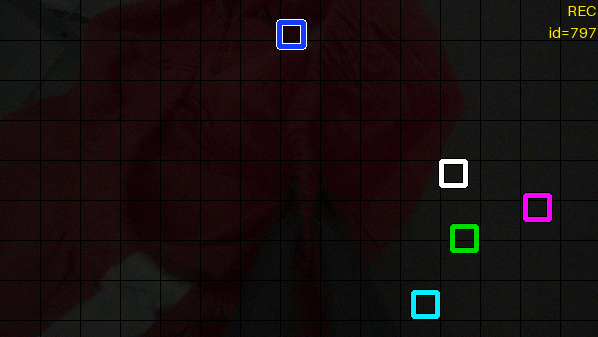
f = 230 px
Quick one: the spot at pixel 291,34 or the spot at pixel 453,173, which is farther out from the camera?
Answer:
The spot at pixel 291,34.
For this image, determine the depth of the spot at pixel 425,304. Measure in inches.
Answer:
2.9 inches.
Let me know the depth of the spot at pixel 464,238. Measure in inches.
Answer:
3.2 inches.
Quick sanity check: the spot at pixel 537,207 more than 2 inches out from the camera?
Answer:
Yes.
